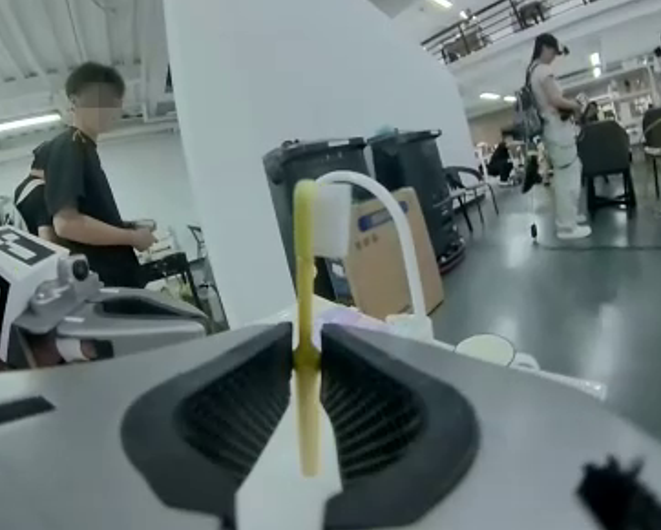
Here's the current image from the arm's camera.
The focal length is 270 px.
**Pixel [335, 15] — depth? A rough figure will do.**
1.8 m

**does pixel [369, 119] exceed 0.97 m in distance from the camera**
Yes

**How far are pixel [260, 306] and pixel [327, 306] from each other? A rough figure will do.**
0.4 m

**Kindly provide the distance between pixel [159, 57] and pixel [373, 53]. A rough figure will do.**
2.0 m

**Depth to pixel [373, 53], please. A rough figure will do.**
2.1 m

